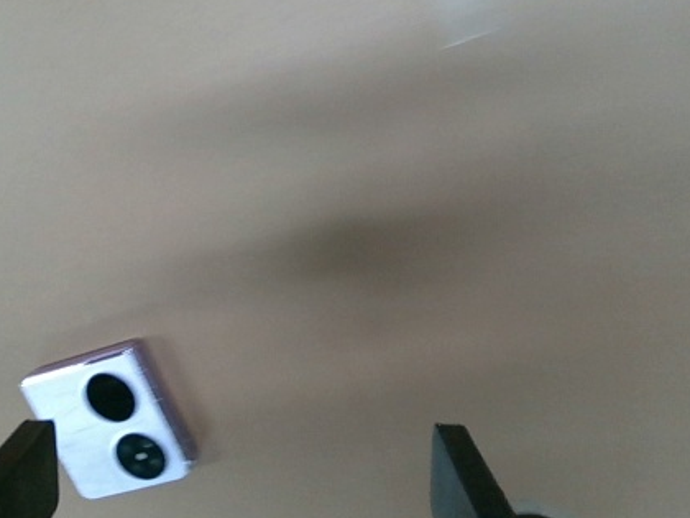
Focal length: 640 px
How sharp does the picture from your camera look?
Soft and slightly blurry
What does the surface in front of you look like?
It is a plain, smooth beige-brown surface with soft shadows on it.
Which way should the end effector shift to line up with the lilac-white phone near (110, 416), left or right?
left
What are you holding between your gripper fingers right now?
Nothing
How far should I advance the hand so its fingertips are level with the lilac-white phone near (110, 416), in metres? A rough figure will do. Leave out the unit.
0.18
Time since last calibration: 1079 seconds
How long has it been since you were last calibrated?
It has been 1079 seconds since my last calibration.
